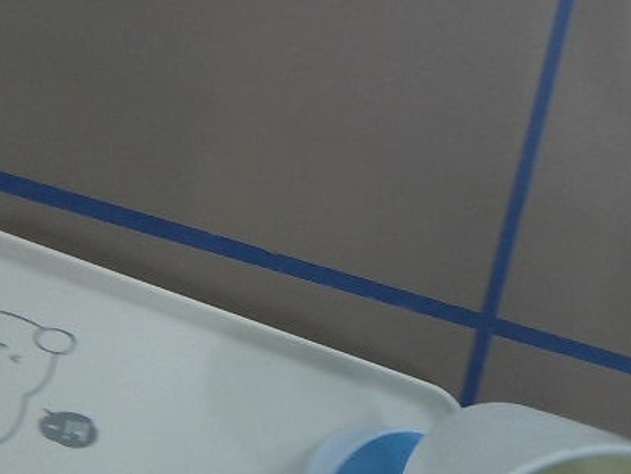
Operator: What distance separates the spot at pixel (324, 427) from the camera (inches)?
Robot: 15.6 in or so.
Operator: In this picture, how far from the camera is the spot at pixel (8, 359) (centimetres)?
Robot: That's 37.2 cm.
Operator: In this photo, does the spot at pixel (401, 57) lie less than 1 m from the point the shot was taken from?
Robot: yes
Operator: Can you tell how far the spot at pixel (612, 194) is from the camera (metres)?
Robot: The spot at pixel (612, 194) sits about 0.450 m away.
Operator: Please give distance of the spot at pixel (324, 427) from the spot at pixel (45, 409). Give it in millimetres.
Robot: Approximately 140 mm.
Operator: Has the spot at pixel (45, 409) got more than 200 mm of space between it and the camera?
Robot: yes
